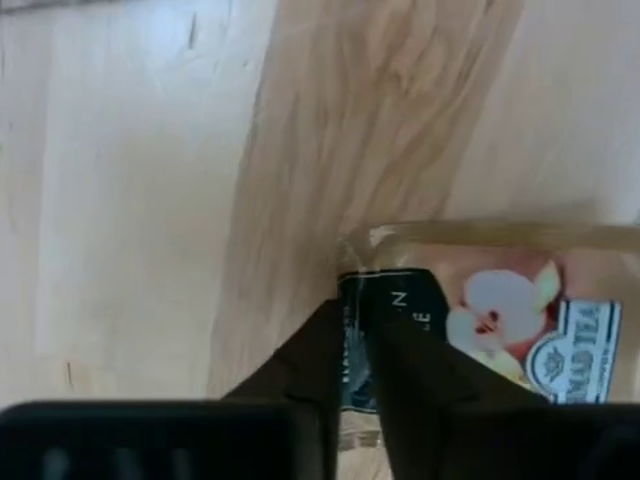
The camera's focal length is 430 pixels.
Say the depth of the surface at (350, 174).

9.2 centimeters

how far is the surface at (374, 143) from the surface at (352, 287) in real life

3.2 centimeters

Could you estimate how far the surface at (374, 143) is from the camera?

9.0 centimeters

What is the distance between the camera and the surface at (352, 287)?

9.8 centimeters

I want to know how far the surface at (575, 188) is from the camera.

9.3 centimeters

